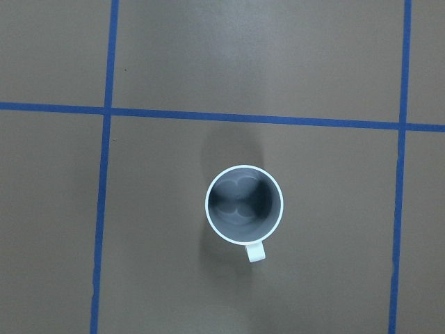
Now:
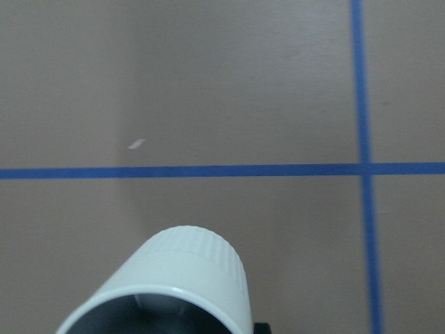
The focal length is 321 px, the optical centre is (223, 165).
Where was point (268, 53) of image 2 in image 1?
[52, 27]
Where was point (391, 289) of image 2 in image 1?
[113, 187]
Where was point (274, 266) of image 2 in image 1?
[42, 169]
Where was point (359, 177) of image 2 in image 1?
[103, 116]
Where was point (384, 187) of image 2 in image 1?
[116, 123]
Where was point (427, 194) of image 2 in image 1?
[142, 130]
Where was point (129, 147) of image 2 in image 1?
out of view
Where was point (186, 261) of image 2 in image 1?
out of view
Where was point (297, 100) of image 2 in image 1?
[69, 61]
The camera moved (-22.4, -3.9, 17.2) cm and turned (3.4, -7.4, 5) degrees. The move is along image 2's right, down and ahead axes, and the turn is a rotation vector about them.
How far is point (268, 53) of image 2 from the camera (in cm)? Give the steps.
Same point in image 1: (52, 27)
Lens distortion: small
Without the rotation = (52, 27) rotated by (-3.4, 7.4, -5) degrees = (96, 69)
Shift in x = 96 - 268 = -172 px
Pixels from centre = 96 - 223 = -127 px
Depth = (focal length · move right - pixels from centre · move ahead) / shift = (321 · (-22.4) - (-127) · 17.2) / (-172) = (-7190.4 - (-2184.4)) / (-172) = -5006 / (-172) = 29.1 cm
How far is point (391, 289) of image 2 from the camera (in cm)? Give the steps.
Same point in image 1: (113, 187)
Lens distortion: small
Without the rotation = (113, 187) rotated by (-3.4, 7.4, -5) degrees = (160, 213)
Shift in x = 160 - 391 = -231 px
Pixels from centre = 160 - 223 = -63 px
Depth = (focal length · move right - pixels from centre · move ahead) / shift = (321 · (-22.4) - (-63) · 17.2) / (-231) = (-7190.4 - (-1083.6)) / (-231) = -6106.8 / (-231) = 26.4 cm
